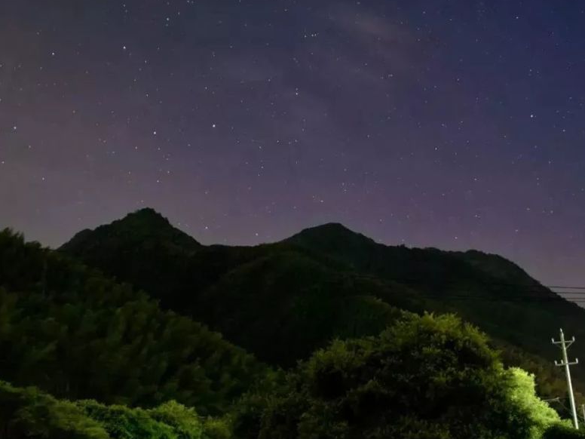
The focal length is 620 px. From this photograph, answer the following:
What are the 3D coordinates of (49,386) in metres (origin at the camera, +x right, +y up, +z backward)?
(-10.31, -7.10, -26.81)

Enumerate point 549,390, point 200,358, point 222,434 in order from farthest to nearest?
1. point 549,390
2. point 200,358
3. point 222,434

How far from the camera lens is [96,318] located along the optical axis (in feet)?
120

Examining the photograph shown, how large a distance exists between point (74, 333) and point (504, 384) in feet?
82.4

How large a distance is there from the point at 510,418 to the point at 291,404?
4.88m

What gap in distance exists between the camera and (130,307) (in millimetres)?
42323

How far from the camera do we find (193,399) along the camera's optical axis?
33053 mm

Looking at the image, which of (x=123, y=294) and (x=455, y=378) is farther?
(x=123, y=294)

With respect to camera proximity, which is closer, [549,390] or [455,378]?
[455,378]

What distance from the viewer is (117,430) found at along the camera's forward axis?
18.9 meters

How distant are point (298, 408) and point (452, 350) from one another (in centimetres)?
379

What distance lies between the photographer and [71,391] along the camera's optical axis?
2847 cm

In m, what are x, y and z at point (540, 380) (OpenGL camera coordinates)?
(20.22, -13.15, -50.02)

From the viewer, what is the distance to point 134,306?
43448 mm

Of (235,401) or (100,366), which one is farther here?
(100,366)

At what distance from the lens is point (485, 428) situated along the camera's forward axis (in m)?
12.6

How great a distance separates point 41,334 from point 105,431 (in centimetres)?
1323

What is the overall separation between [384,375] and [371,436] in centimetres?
148

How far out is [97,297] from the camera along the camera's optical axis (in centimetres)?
4361

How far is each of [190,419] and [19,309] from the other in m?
13.1

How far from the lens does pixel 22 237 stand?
47034 mm

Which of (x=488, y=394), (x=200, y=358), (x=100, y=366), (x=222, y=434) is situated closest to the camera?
(x=488, y=394)

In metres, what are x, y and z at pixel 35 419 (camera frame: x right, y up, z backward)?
(-6.41, -5.01, -15.79)
